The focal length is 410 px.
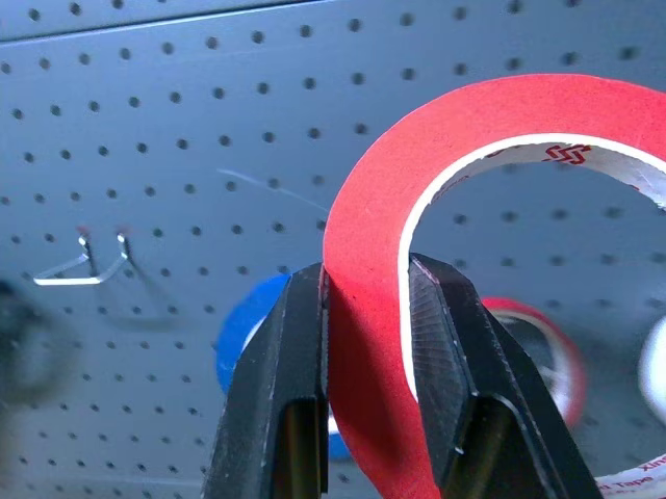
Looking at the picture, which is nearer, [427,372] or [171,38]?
[427,372]

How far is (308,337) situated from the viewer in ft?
0.224

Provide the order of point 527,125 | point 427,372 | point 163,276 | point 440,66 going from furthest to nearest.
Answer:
point 163,276
point 440,66
point 527,125
point 427,372

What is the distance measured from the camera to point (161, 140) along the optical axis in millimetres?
238

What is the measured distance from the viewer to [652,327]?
0.712ft

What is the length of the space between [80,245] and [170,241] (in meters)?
0.064

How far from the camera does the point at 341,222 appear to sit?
9.6 centimetres

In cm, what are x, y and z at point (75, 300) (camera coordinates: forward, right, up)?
(27.6, -17.0, -3.6)

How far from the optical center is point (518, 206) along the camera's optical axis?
212 mm

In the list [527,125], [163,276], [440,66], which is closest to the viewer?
[527,125]

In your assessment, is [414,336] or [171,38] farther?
[171,38]

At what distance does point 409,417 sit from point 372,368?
0.47 inches

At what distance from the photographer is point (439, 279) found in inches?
3.12

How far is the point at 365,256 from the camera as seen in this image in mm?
92

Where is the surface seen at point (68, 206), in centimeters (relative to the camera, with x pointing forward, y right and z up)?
(25.9, -16.5, 2.7)

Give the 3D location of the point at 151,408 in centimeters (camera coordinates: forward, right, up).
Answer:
(29.3, -12.6, -11.5)

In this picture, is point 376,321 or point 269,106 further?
point 269,106

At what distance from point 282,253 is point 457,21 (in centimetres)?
15.2

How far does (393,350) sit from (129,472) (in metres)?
0.322

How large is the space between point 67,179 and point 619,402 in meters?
0.352

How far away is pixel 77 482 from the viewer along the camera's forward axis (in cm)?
32.4

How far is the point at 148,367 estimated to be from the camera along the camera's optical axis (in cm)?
28.3

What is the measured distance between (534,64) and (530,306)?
0.124m
